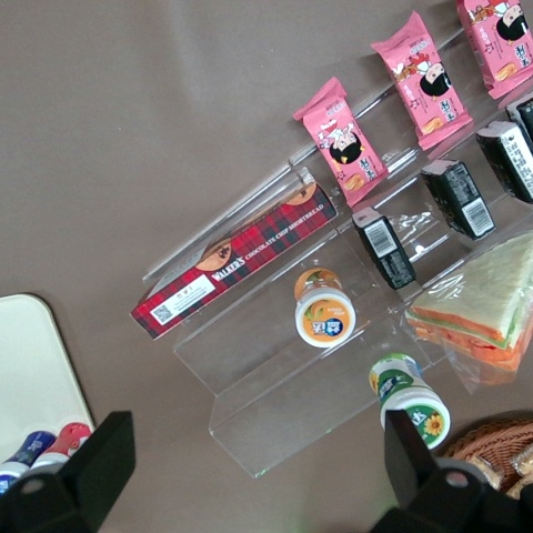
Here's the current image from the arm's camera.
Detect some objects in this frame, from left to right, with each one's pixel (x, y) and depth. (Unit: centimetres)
red plaid box: [177, 295]; 44.7 cm
white bottle orange label: [325, 317]; 38.9 cm
pink snack package: [328, 117]; 43.8 cm
pink snack package: [411, 56]; 42.1 cm
plastic wrapped snack: [493, 475]; 59.2 cm

